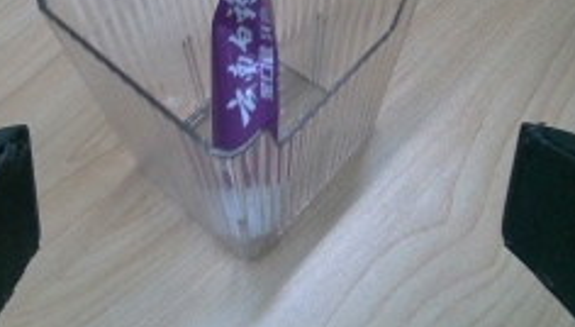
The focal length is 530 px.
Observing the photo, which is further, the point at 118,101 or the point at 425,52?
the point at 425,52

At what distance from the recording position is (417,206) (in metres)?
0.25

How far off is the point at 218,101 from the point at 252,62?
0.02 metres

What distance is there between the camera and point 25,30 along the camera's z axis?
309mm

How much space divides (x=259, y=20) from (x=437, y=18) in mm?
153

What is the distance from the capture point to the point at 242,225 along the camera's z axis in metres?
0.21

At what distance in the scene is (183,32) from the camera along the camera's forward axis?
0.758ft

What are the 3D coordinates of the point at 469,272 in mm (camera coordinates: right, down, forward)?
(74, 45, 238)

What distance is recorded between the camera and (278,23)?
0.27 meters

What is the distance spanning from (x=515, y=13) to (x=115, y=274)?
258mm

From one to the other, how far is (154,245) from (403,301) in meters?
0.11

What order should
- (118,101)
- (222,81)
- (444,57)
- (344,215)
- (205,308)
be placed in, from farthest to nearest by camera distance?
(444,57) > (344,215) > (205,308) > (222,81) > (118,101)

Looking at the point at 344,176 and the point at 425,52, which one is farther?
the point at 425,52

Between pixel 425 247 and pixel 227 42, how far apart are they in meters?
0.12

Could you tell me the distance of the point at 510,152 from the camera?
0.879ft

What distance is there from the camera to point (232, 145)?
21.0 cm

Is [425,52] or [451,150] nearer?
[451,150]

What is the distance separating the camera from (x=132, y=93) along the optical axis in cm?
16.1

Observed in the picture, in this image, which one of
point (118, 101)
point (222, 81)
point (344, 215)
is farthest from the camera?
point (344, 215)

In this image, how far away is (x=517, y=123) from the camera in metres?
0.28

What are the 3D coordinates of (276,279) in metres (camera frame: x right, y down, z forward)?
(-0.006, 0.050, 0.238)

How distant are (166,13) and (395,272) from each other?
0.484ft

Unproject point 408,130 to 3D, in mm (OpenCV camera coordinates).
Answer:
(59, -17, 273)
